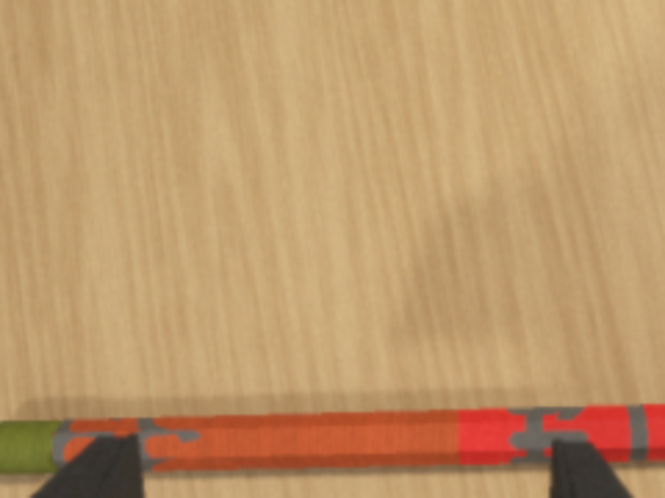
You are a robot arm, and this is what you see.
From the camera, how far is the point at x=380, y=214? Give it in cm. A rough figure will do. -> About 16 centimeters
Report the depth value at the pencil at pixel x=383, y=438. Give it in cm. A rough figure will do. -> About 15 centimeters
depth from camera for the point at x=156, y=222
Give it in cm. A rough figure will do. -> About 17 centimeters
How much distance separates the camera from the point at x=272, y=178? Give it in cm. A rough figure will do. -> About 16 centimeters
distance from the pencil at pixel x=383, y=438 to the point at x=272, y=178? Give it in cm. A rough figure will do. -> About 5 centimeters
